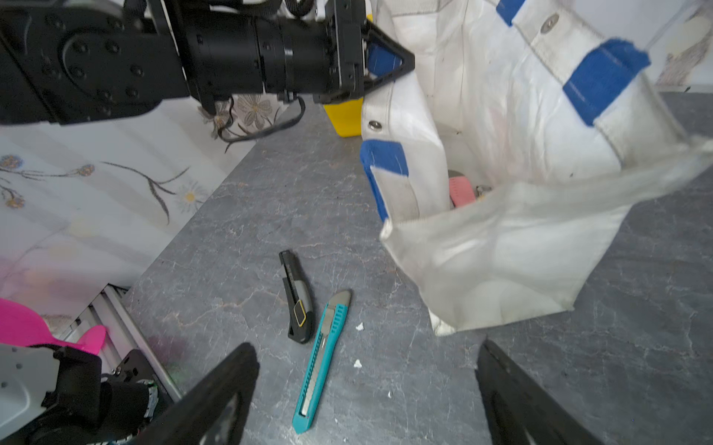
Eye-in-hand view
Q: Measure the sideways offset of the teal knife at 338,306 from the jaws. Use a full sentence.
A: Laterally, the teal knife at 338,306 lies away from the gripper tips by 34 mm left.
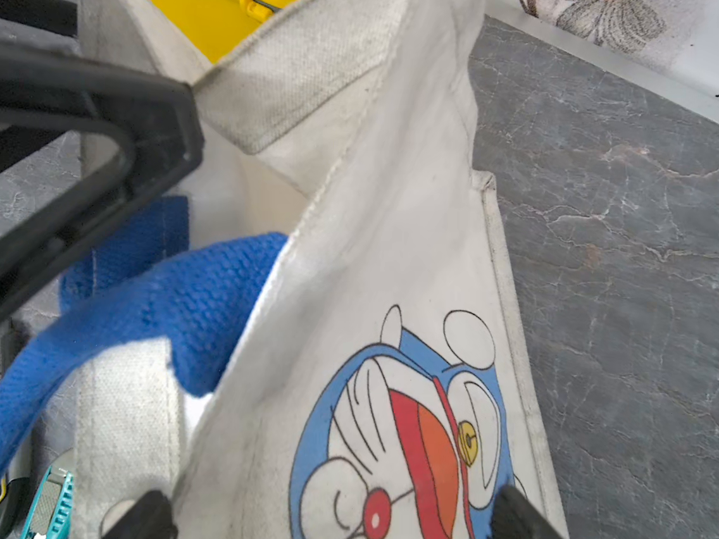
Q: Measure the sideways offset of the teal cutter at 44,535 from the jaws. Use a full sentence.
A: Laterally, the teal cutter at 44,535 lies away from the gripper tips by 191 mm left.
